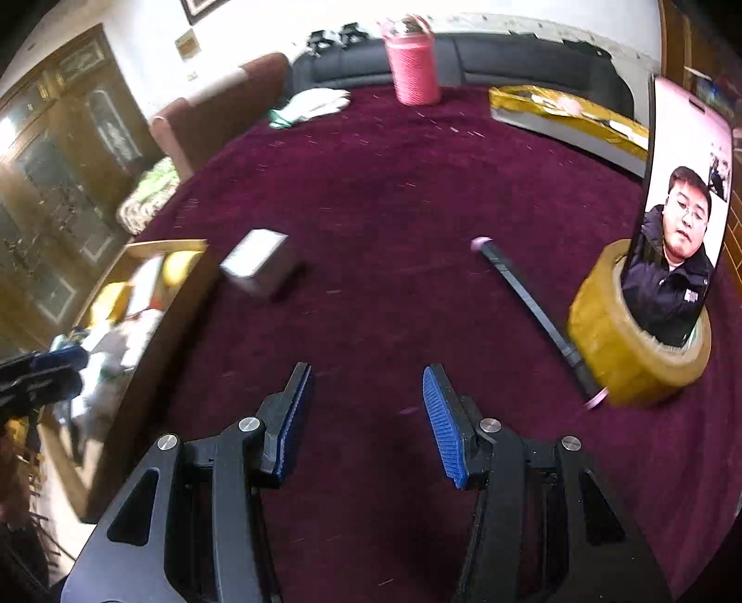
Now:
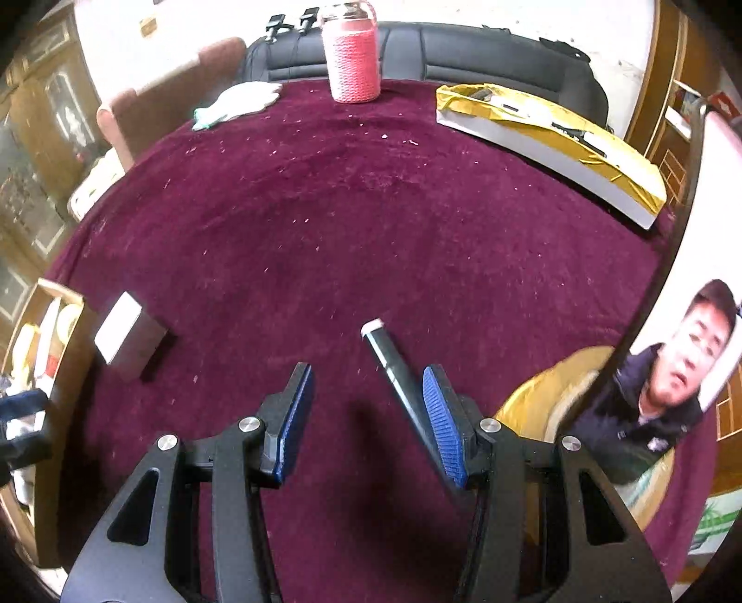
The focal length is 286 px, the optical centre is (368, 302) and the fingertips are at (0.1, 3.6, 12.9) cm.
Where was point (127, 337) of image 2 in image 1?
[265, 262]
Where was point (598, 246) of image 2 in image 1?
[629, 203]
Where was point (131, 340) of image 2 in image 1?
[268, 265]
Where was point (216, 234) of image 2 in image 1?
[331, 197]
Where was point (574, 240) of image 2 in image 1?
[610, 199]
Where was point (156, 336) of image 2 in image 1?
[288, 266]
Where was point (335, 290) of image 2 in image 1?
[445, 226]
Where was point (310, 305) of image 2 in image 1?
[428, 235]
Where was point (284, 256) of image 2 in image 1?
[398, 208]
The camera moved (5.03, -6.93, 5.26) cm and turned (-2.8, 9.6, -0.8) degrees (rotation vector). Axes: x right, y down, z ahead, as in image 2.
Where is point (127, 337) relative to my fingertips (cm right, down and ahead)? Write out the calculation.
In image 1: (265, 262)
Lens distortion: too large to triangulate
Estimated depth ~ 14.0 cm
Right of the camera ~ -16.2 cm
Down from the camera ~ 2.4 cm
Offset = (right, down, depth) - fingertips = (-16.2, 2.4, 14.0) - (0.1, 3.6, 12.9) = (-16.3, -1.2, 1.1) cm
Between the fingers? no
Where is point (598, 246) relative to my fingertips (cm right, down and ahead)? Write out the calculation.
In image 1: (629, 203)
Lens distortion: too large to triangulate
Estimated depth ~ 19.4 cm
Right of the camera ~ 20.9 cm
Down from the camera ~ -5.1 cm
Offset = (right, down, depth) - fingertips = (20.9, -5.1, 19.4) - (0.1, 3.6, 12.9) = (20.8, -8.7, 6.5) cm
Between the fingers? no
